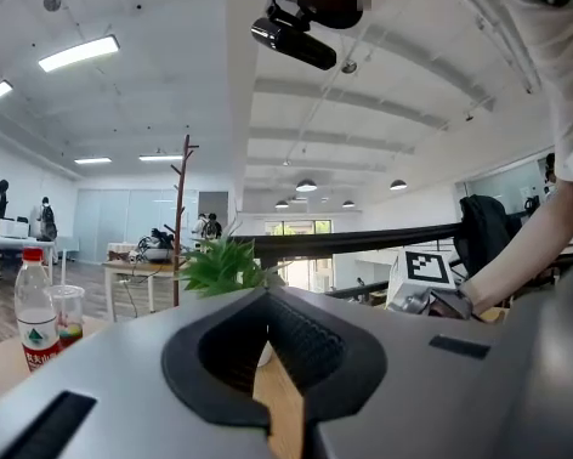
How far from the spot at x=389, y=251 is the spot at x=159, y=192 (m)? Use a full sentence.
The estimated distance from the spot at x=389, y=251 to the spot at x=159, y=192 is 8.965 m.
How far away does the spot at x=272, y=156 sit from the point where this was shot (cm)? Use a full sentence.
Relative to the camera, the spot at x=272, y=156 sits at a depth of 574.3 cm.
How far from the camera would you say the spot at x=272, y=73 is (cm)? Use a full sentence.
Along the camera's viewing axis, the spot at x=272, y=73 is 256.9 cm out.
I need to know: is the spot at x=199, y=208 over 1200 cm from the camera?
no
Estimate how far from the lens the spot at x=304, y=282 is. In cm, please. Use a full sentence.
From where the picture was taken, the spot at x=304, y=282 is about 902.3 cm away.
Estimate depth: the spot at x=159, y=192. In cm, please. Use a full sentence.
From the viewpoint of this photo, the spot at x=159, y=192 is 472.6 cm away.
